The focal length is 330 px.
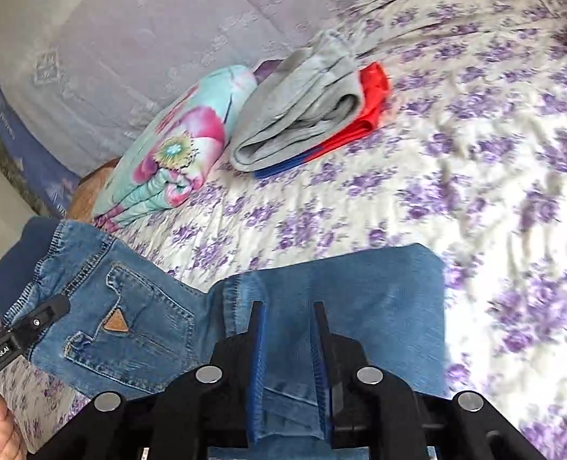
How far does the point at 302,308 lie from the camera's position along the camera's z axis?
246 millimetres

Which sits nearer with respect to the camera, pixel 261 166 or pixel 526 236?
pixel 526 236

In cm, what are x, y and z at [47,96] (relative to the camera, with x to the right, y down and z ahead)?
(-87.1, -49.2, 92.6)

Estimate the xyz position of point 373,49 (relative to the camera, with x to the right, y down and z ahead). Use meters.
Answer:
(0.183, -0.368, 0.590)

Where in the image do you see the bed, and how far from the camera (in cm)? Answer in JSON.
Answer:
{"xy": [528, 238], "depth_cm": 21.3}

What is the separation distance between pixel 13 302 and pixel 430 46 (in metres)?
0.70

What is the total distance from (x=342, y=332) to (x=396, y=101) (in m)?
0.40

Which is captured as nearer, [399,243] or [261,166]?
[399,243]

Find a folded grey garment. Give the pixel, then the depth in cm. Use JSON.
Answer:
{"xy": [312, 104], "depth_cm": 44.6}

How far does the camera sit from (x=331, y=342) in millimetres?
94

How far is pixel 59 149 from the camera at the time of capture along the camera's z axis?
1.11 meters

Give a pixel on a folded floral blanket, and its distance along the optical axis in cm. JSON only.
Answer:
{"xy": [177, 147], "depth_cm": 61.9}

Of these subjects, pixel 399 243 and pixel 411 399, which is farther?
pixel 399 243

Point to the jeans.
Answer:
(156,325)

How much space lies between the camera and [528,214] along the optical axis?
22.4 centimetres

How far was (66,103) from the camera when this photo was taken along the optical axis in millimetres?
953

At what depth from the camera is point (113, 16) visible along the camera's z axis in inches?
29.00

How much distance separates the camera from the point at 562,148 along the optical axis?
0.23m

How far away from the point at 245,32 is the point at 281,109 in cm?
49.0

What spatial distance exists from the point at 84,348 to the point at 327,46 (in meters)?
0.47

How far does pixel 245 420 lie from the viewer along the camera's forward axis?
0.07m
